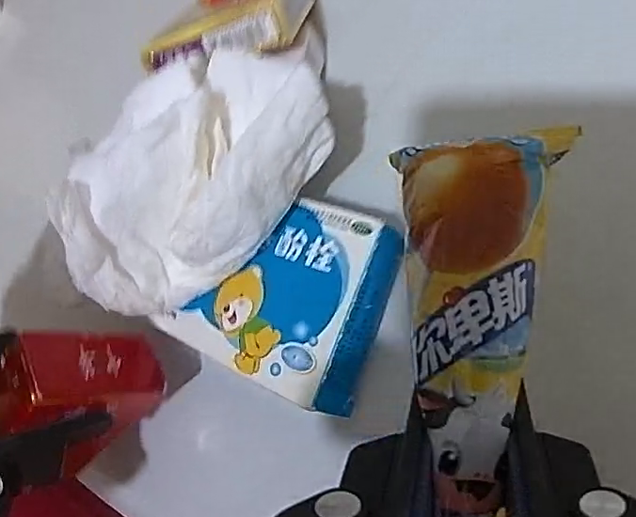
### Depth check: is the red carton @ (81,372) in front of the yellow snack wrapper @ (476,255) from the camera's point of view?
No.

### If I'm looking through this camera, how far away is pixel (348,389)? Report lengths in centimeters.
Approximately 17.6 cm.

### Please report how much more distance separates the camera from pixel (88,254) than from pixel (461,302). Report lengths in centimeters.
Approximately 8.5 cm.

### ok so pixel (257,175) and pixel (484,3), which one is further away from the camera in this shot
Pixel (484,3).

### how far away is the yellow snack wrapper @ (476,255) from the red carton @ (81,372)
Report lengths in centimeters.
Approximately 14.2 cm.

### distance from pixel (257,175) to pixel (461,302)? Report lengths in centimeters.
Approximately 9.4 cm.

